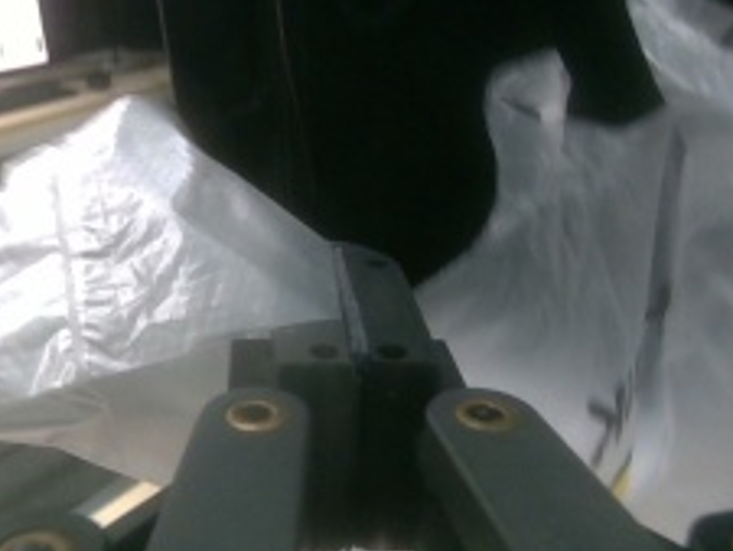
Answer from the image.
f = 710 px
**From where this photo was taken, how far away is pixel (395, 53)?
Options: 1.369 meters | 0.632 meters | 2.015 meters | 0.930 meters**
1.369 meters

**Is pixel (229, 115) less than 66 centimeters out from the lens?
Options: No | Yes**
No

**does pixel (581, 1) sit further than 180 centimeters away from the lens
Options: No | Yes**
No

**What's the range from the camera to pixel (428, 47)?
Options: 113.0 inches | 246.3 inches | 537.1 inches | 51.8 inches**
51.8 inches

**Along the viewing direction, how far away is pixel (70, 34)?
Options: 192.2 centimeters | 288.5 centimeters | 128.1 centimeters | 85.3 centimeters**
192.2 centimeters

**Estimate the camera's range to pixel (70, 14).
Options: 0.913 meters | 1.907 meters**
1.907 meters

